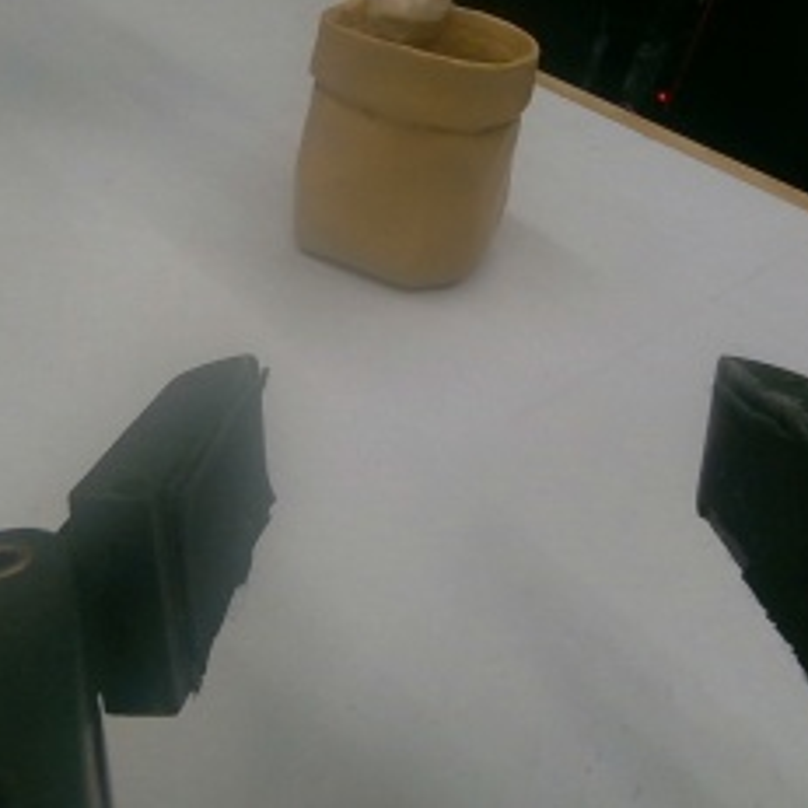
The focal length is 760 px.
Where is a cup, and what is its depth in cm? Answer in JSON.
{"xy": [414, 134], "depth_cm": 22.3}
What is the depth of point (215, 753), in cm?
12.9
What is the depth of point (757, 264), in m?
0.34
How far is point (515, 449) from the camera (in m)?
0.21
